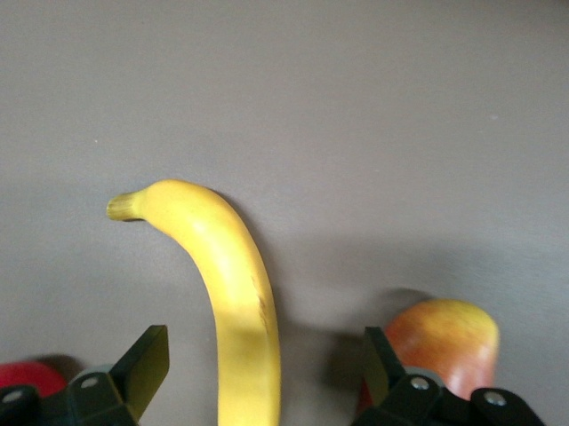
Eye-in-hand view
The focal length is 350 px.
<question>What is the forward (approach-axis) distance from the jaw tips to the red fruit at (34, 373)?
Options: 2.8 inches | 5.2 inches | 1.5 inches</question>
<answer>1.5 inches</answer>
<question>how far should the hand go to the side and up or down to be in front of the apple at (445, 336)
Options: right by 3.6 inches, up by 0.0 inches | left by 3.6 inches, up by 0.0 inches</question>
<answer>right by 3.6 inches, up by 0.0 inches</answer>
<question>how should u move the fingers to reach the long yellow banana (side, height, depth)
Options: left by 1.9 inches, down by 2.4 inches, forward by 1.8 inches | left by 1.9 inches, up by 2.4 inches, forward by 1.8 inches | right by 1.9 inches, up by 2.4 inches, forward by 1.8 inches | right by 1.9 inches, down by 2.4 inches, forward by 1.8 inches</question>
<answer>left by 1.9 inches, up by 2.4 inches, forward by 1.8 inches</answer>
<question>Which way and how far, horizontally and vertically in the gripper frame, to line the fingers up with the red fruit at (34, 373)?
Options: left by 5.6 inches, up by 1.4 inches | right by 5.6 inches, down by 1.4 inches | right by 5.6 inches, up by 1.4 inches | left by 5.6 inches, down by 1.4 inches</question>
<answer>left by 5.6 inches, down by 1.4 inches</answer>
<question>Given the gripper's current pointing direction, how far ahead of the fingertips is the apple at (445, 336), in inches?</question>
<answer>0.4 inches.</answer>
